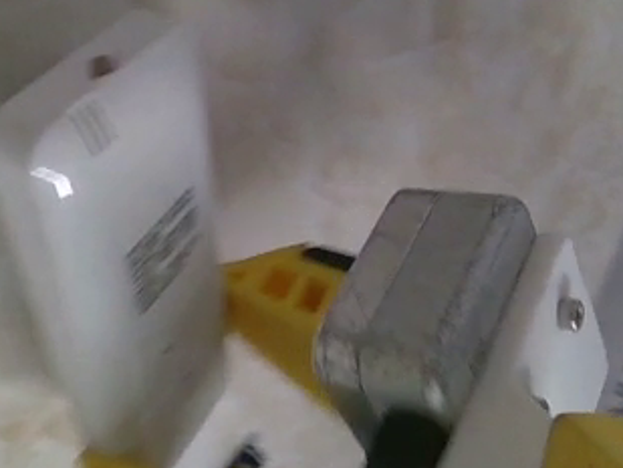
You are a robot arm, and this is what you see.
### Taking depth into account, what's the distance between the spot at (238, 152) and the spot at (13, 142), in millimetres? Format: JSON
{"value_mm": 120}

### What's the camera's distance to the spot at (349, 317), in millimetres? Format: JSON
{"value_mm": 129}

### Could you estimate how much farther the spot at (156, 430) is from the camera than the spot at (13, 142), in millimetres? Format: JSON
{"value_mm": 70}

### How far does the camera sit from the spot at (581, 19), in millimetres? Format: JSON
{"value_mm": 459}

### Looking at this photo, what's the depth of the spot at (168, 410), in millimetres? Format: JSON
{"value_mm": 210}

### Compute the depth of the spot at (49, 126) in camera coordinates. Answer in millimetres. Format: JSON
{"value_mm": 138}

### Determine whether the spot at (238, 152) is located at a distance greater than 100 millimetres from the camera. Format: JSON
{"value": true}

